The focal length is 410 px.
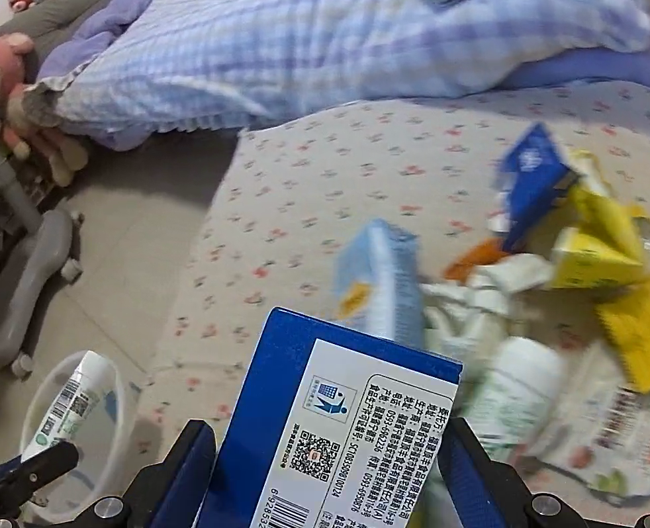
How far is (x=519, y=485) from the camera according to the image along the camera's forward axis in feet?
0.238

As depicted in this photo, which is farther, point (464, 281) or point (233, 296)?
point (233, 296)

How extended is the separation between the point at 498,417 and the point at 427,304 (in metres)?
0.081

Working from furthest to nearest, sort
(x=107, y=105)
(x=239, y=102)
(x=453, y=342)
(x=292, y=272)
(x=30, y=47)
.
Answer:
(x=30, y=47)
(x=107, y=105)
(x=239, y=102)
(x=292, y=272)
(x=453, y=342)

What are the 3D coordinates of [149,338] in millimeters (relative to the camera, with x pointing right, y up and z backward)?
(-371, -149, -797)

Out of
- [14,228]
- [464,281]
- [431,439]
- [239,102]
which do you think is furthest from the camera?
[14,228]

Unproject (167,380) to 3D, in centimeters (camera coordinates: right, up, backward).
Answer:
(-13.1, -9.3, -31.1)

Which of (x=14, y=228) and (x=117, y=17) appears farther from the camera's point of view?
(x=14, y=228)

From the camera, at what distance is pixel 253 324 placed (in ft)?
0.992

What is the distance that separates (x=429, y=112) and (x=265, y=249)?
0.213 m

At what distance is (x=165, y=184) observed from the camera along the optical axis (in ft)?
3.786

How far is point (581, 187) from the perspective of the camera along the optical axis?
0.193 m

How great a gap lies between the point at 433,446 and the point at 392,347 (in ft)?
0.089

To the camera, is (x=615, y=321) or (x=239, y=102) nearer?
(x=615, y=321)

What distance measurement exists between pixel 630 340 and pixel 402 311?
0.421ft

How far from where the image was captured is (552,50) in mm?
297

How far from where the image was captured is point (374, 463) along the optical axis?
93 mm

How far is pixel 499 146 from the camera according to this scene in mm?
327

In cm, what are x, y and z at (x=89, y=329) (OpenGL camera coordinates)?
(-59.6, -14.8, -89.8)

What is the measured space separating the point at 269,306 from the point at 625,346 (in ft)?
0.801

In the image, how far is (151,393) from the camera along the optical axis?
31.1 cm

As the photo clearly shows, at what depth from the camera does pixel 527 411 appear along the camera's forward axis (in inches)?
6.22

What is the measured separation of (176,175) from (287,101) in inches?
28.42
